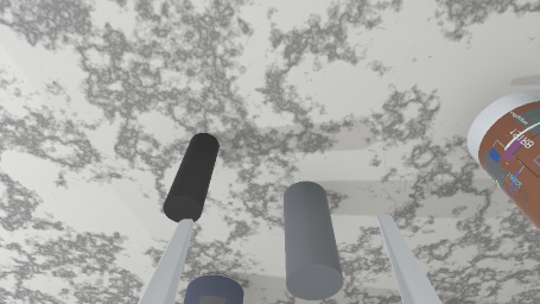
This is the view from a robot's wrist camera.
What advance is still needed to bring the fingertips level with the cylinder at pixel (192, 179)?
Approx. 4.5 centimeters

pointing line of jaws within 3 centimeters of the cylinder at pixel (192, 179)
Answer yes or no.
No

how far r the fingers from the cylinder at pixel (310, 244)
Approx. 7.1 centimeters

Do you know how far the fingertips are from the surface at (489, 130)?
Approx. 15.3 centimeters

